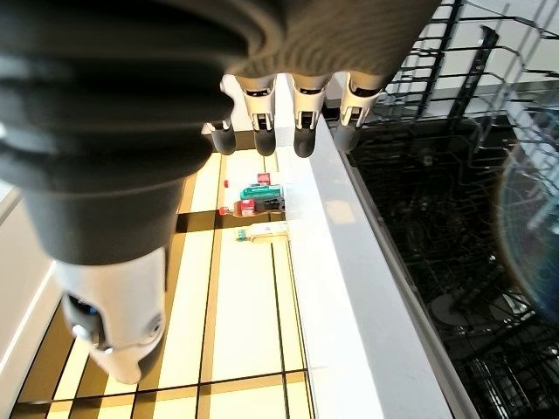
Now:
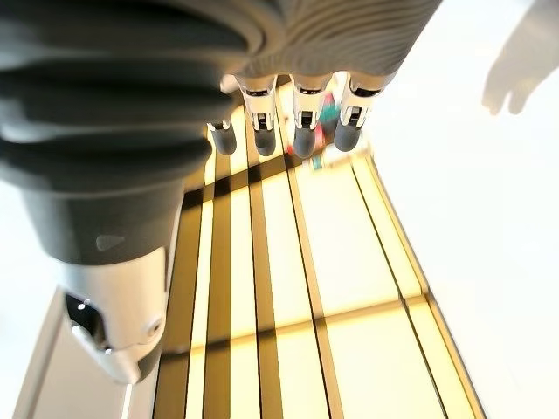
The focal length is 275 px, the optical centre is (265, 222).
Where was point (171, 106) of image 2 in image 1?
on the gripper
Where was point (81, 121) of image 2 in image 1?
on the gripper
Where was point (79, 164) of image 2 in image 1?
on the gripper
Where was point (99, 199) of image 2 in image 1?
on the gripper
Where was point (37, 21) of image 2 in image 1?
on the gripper
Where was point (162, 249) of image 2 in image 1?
on the gripper
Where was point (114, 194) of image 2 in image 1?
on the gripper
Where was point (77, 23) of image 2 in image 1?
on the gripper
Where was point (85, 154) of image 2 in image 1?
on the gripper
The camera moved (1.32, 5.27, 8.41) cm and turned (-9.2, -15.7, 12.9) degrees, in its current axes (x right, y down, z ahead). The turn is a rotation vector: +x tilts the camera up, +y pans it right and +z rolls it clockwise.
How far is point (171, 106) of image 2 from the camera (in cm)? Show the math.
In image 1: it moves with the camera, so can't triangulate
Estimated depth ≈ 5.2 cm
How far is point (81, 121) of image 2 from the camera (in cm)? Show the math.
In image 1: it moves with the camera, so can't triangulate
Estimated depth ≈ 4.5 cm
